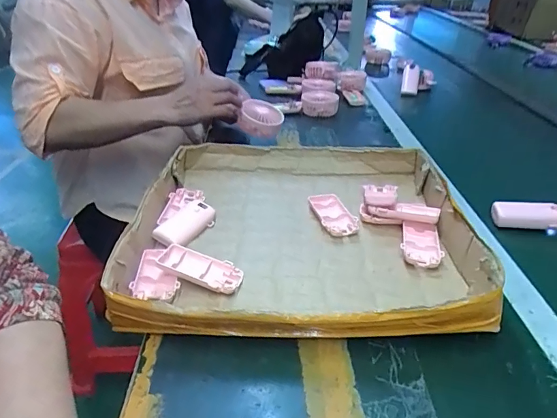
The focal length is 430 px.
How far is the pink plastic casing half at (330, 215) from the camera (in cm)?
61.8
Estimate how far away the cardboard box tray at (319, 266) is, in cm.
56.6
